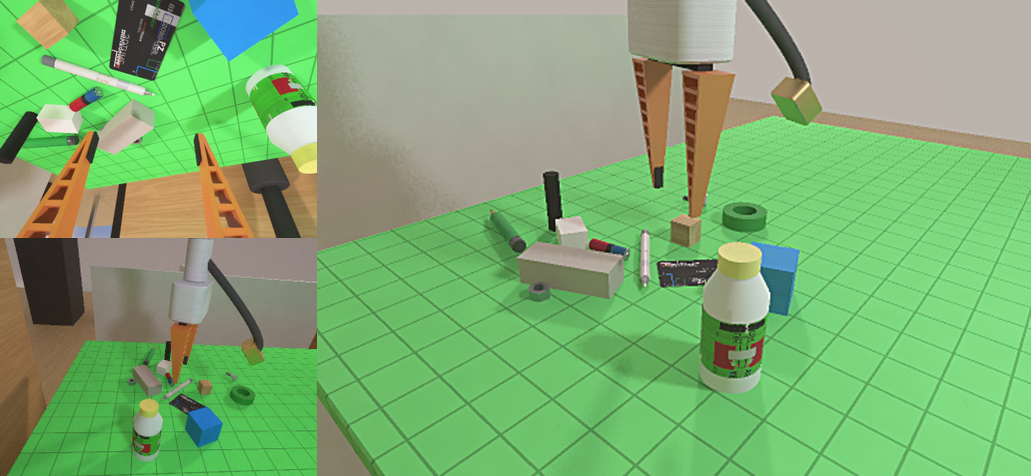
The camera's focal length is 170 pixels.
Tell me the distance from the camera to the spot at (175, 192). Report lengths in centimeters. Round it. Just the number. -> 60
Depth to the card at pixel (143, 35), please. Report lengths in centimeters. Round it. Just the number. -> 17
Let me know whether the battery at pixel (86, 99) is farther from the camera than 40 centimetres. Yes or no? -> No.
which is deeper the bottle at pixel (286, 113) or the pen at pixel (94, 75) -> pen
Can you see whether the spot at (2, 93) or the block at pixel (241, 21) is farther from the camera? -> spot at (2, 93)
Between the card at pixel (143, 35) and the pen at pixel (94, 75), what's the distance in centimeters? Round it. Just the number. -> 7
